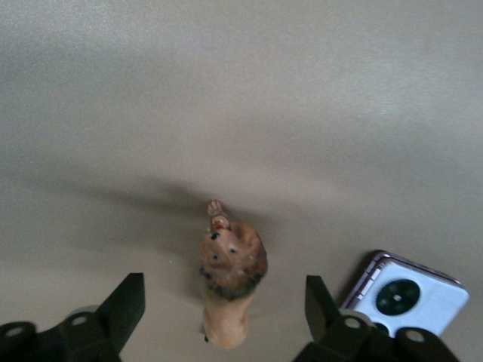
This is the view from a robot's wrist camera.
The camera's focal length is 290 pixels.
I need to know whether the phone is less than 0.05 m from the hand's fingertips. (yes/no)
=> no
